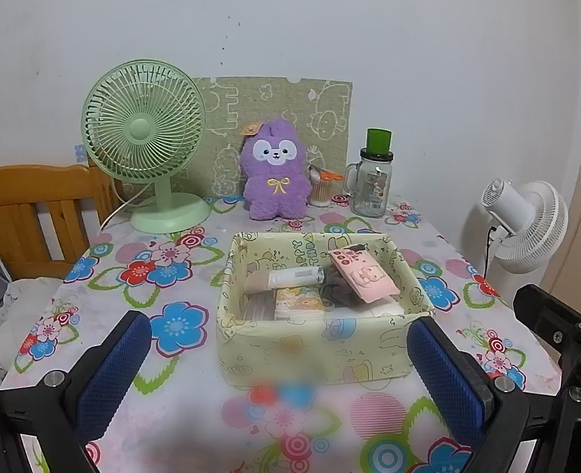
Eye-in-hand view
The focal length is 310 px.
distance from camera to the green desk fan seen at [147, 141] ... 43 cm
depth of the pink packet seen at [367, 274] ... 30 cm
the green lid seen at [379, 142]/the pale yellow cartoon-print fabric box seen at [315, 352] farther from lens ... the green lid
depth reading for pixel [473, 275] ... 47 cm
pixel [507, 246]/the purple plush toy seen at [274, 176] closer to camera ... the purple plush toy seen at [274, 176]
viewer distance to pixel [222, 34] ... 55 cm
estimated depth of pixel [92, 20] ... 47 cm
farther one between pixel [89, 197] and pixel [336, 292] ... pixel [89, 197]
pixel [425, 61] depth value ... 63 cm
